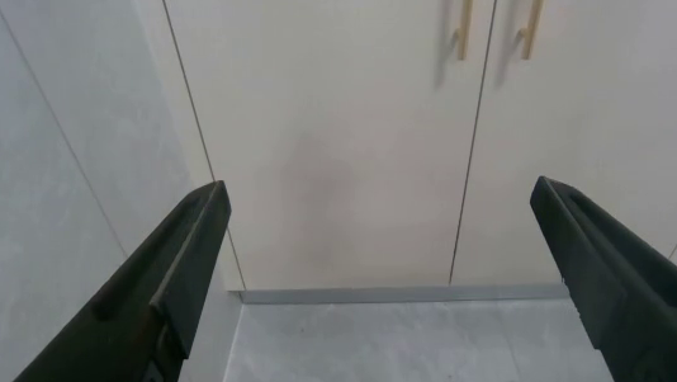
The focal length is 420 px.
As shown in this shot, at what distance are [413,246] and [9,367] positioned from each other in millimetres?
580

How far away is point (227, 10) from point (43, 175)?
28.3cm

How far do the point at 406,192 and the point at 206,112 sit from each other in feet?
1.079

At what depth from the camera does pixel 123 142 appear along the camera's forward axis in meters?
0.510

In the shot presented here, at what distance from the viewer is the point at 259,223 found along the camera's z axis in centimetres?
72.2

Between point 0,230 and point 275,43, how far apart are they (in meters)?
0.359

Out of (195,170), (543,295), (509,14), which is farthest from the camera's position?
(543,295)

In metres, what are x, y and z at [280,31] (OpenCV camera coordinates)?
(-0.073, -0.201, 0.537)

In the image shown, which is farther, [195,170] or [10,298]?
[195,170]

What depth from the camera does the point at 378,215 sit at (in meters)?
0.708

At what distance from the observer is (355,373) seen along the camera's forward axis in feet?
2.576

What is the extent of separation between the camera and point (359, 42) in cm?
54.3

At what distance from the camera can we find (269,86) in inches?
22.83

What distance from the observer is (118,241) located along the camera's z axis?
0.487m

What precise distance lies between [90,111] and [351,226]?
41.9 cm

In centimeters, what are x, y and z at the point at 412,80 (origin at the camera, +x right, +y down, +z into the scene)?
(10.0, -15.0, 57.0)

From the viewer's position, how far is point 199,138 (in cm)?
63.0

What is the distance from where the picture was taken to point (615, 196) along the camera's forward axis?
26.75 inches

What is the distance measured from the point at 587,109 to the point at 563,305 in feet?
1.621

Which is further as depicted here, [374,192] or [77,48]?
[374,192]

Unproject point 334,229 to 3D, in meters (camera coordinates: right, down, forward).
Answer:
(-0.009, 0.067, 0.726)

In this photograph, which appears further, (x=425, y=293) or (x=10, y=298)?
(x=425, y=293)

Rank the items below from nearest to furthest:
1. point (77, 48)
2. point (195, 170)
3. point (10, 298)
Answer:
point (10, 298), point (77, 48), point (195, 170)
